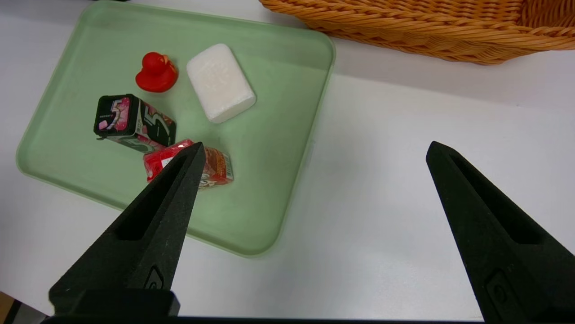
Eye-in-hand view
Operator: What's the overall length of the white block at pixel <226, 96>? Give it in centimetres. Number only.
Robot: 8.8
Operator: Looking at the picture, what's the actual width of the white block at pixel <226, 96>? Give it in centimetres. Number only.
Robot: 5.8
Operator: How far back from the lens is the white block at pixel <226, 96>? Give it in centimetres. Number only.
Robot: 32.8
